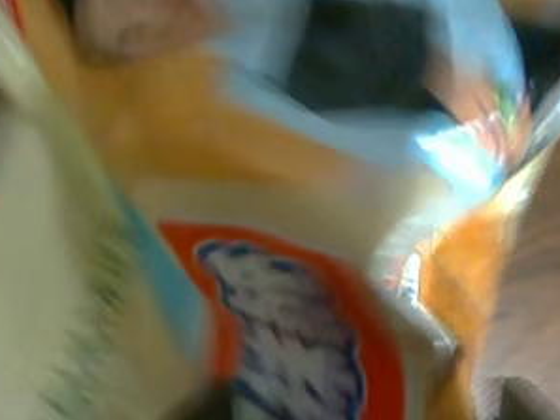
3D dist point x=40, y=121 to point x=168, y=402	0.069 m
depth at point x=127, y=172	0.140 m
viewer distance to point x=40, y=121	0.139 m
farther item, point x=125, y=287 vs point x=542, y=202	Point x=542, y=202
front-most of point x=168, y=402, point x=502, y=358	Point x=168, y=402
